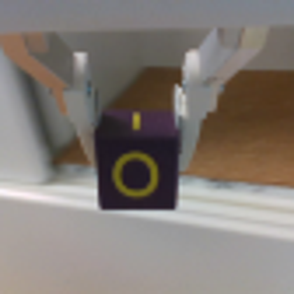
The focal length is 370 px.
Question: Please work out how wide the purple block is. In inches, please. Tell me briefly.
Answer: Best guess: 1.4in.

